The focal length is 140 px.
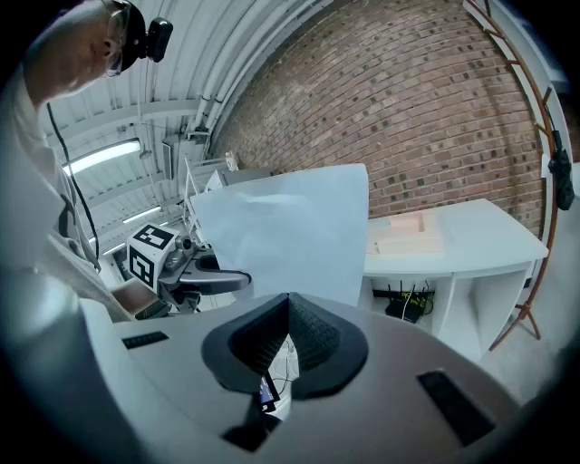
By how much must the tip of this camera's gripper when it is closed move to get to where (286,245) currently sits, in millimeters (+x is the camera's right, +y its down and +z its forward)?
(3, -32, 58)

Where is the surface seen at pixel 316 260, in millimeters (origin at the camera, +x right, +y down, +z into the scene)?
(32, 39, 160)

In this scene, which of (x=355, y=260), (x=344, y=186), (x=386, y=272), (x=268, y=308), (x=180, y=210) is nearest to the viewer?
(x=268, y=308)

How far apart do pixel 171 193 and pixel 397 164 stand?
5.124m

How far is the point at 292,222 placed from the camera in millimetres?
152

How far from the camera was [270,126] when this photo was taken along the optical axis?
1209 mm

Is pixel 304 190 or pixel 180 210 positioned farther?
pixel 180 210

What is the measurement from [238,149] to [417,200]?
2.042 metres

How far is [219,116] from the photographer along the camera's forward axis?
1.684m

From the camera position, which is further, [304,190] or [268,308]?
[304,190]

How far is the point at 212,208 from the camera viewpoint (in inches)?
6.64

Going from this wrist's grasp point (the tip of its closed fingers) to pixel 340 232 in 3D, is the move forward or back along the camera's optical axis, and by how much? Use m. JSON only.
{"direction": "forward", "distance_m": 0.036}

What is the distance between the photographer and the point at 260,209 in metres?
0.155

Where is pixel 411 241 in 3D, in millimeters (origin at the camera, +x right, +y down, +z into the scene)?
(437, 49, 396)

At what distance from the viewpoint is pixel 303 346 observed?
8.2 cm

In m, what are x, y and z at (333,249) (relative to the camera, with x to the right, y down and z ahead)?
(0.050, 0.025, 0.150)

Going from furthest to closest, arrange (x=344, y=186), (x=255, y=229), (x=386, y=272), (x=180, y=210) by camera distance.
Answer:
(x=180, y=210), (x=386, y=272), (x=255, y=229), (x=344, y=186)

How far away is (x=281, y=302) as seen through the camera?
0.093 metres

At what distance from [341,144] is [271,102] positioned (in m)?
0.872

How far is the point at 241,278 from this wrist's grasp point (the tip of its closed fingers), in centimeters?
11.3

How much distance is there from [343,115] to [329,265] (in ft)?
3.556

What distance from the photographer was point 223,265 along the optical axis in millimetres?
206

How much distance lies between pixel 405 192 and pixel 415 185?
7.9 cm

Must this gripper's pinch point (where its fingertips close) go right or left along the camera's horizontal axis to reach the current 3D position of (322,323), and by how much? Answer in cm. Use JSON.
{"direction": "right", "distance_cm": 2.5}

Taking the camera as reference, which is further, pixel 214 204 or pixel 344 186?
pixel 214 204

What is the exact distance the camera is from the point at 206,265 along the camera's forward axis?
0.222m

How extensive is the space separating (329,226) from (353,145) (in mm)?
969
